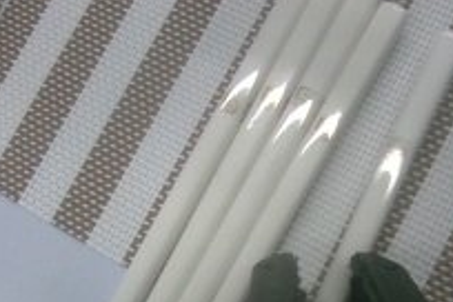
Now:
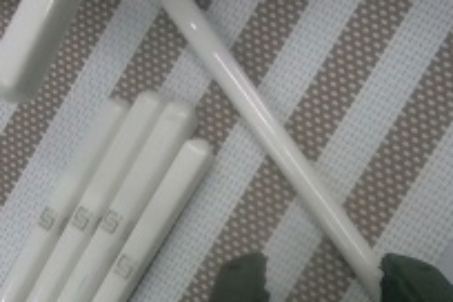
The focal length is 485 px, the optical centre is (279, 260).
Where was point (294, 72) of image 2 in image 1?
out of view
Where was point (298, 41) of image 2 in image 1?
out of view
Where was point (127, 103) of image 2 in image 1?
out of view
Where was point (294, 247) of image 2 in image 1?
out of view
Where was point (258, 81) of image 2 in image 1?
out of view
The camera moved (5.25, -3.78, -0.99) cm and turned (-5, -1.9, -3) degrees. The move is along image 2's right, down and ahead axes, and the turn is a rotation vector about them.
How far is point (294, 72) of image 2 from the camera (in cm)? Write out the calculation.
Match in image 1: out of view, so can't triangulate
Depth by eye ≈ 12.1 cm
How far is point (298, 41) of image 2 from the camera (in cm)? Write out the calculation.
Match in image 1: out of view, so can't triangulate
Depth by eye ≈ 12.1 cm
